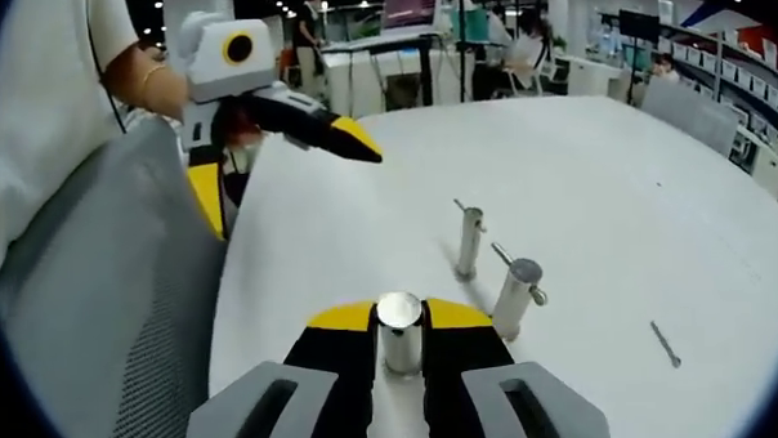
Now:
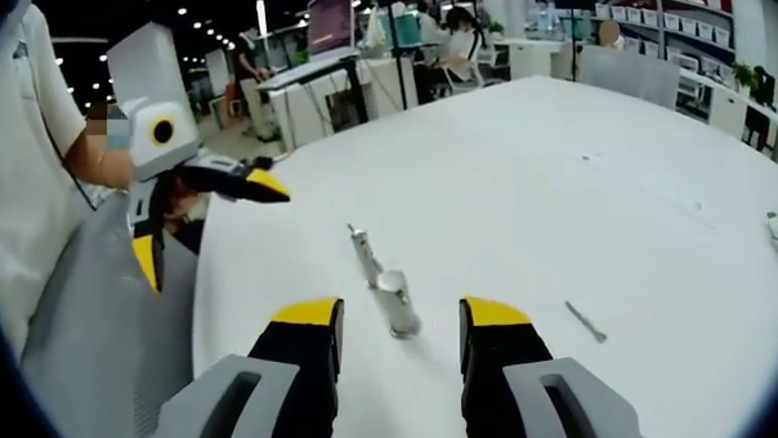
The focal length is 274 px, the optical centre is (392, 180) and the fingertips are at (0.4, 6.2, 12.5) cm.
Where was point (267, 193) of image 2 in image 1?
[352, 147]
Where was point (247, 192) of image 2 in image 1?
[327, 141]
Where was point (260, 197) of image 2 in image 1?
[341, 150]
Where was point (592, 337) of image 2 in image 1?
[668, 360]
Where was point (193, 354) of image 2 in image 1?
[218, 323]
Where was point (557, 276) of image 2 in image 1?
[640, 295]
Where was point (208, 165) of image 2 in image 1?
[283, 100]
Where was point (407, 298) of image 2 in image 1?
[540, 292]
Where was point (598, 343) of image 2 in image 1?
[673, 366]
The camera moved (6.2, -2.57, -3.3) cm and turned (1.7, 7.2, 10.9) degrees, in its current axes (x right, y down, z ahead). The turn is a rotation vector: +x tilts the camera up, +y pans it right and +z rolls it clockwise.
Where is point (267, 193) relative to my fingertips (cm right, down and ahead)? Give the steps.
Match in image 1: (352, 147)
Lens distortion: too large to triangulate
Estimated depth ≈ 24.9 cm
Right of the camera ≈ -12.3 cm
Down from the camera ≈ 1.3 cm
Offset = (right, down, depth) - fingertips = (-12.3, 1.3, 24.9) - (0.4, 6.2, 12.5) = (-12.7, -4.9, 12.4) cm
Between the fingers? no
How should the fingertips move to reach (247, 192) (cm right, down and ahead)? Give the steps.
Match in image 1: (327, 141)
Lens distortion: too large to triangulate
Estimated depth ≈ 24.7 cm
Right of the camera ≈ -14.5 cm
Down from the camera ≈ 1.2 cm
Offset = (right, down, depth) - fingertips = (-14.5, 1.2, 24.7) - (0.4, 6.2, 12.5) = (-14.9, -5.0, 12.2) cm
Between the fingers? no
